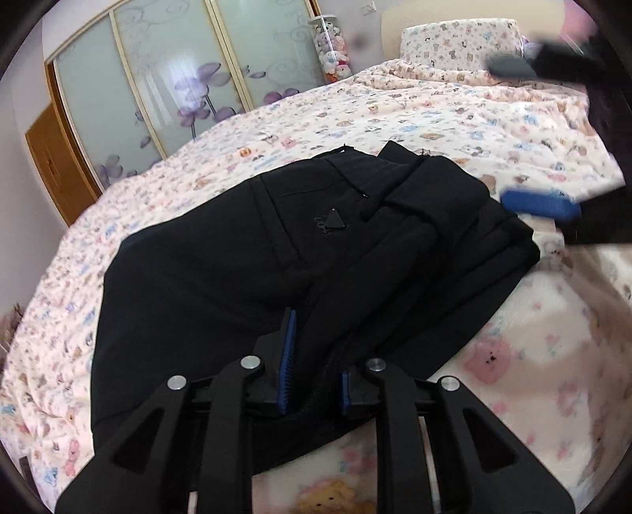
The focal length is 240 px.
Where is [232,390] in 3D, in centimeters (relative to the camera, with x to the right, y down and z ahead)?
(-2.5, 3.9, 6.2)

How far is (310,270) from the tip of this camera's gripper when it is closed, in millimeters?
29

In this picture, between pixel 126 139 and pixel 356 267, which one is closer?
pixel 356 267

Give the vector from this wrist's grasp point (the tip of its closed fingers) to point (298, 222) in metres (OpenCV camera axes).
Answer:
(-0.011, -0.060, 0.033)

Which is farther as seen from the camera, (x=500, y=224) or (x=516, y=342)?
(x=500, y=224)

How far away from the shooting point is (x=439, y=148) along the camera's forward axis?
28.6 cm

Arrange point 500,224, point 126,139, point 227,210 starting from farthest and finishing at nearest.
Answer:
point 126,139, point 227,210, point 500,224

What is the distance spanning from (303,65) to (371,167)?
2.268 metres

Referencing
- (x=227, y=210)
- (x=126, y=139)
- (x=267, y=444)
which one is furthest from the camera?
(x=126, y=139)

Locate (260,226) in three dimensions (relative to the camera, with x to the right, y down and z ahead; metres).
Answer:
(-0.039, -0.023, 0.167)

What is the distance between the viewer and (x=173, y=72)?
52.02 inches

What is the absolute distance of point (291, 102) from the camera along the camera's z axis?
927 mm

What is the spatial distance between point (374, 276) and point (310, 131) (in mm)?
451

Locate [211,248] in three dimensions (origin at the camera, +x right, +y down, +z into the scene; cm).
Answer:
(-7.3, -0.8, 16.0)

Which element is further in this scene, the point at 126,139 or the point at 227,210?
the point at 126,139

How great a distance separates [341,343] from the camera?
9.5 cm

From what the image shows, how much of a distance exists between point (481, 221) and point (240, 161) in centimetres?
44.5

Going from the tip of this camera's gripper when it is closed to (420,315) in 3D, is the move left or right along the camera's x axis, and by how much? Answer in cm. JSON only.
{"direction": "right", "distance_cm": 5.3}

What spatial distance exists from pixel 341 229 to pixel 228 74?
7.281ft

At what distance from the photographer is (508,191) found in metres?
0.117

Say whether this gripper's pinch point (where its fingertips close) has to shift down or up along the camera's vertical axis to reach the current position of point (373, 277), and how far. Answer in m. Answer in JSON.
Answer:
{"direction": "up", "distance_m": 0.027}

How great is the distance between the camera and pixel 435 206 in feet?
0.345

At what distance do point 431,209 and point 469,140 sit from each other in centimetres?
29.5

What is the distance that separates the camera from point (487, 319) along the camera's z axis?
4.14 inches

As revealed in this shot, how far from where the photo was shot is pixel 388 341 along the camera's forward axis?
0.354 feet

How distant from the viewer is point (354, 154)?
22.5 centimetres

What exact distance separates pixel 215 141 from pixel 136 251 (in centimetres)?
91.3
